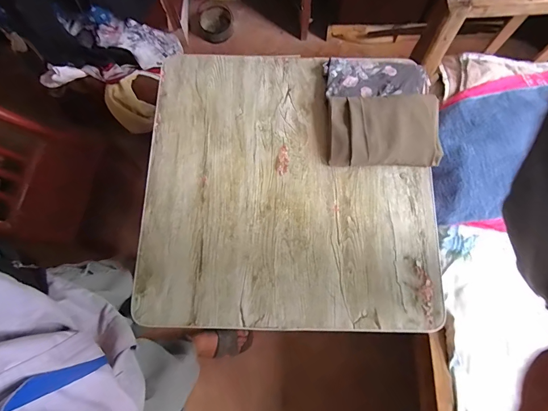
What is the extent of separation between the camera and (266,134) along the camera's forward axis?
82.8cm

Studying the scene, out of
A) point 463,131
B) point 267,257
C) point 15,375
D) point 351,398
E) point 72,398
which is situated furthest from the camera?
point 351,398

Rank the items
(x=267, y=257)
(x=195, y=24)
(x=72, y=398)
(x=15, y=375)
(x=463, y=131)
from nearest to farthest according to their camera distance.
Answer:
1. (x=15, y=375)
2. (x=72, y=398)
3. (x=267, y=257)
4. (x=463, y=131)
5. (x=195, y=24)

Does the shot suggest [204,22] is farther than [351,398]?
Yes

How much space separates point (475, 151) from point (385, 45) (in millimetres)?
955

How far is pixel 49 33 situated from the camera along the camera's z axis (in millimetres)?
1013

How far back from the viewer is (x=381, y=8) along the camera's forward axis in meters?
1.393

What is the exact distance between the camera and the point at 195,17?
5.066 feet

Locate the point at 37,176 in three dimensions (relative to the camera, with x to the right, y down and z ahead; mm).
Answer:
(-777, -96, 1131)

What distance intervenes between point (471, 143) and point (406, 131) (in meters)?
0.184

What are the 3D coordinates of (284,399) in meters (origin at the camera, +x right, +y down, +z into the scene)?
(0.041, 0.713, 1.248)

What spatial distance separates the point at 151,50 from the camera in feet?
3.726

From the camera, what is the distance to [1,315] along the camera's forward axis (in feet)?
0.973

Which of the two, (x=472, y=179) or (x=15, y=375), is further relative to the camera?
(x=472, y=179)

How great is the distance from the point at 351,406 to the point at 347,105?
1.019 m

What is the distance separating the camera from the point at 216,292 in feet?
2.409

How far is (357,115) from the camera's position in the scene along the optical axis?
0.785 meters

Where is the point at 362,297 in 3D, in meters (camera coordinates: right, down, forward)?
(0.190, 0.199, 0.728)

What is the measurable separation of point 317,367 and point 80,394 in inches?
42.77

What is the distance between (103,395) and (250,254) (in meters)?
0.434

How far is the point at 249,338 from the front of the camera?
124.2 centimetres

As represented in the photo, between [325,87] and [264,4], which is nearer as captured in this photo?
[325,87]

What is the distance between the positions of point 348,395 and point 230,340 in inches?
18.19
